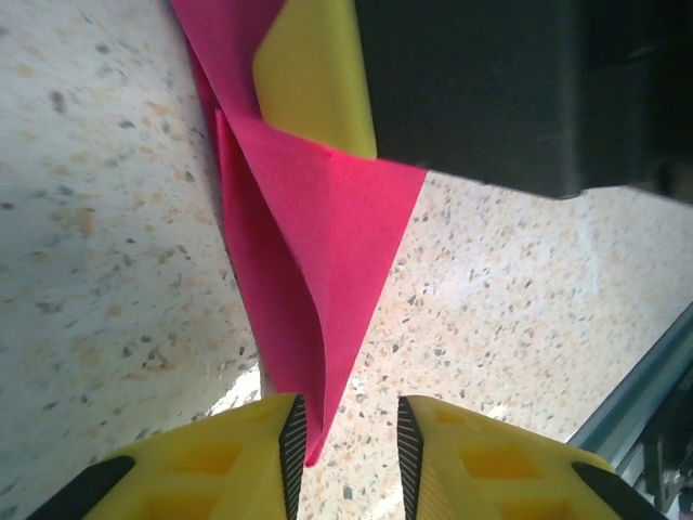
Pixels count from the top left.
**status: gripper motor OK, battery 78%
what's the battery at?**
The battery is at 78%.

**How far off is the point near (650, 390) from whoever took this picture?**
31.6 cm

**I want to know how far pixel (279, 442) is from the camera.**
6.9 cm

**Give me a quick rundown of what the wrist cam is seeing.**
A folded bright pink sheet, likely paper, tapers to a point over a pale speckled surface. Two yellow gripper fingers with dark ridged tips come in from the bottom edge, and another yellow and black part covers some of the pink sheet at the top. There's a dark grey edge in the lower right corner.

**In terms of distance to the camera, which is greater: pixel (123, 414) or the point near (325, 238)?**
the point near (325, 238)

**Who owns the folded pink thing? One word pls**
Unknown

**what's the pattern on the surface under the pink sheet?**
It's pale with scattered tan and grey speckles, like terrazzo.

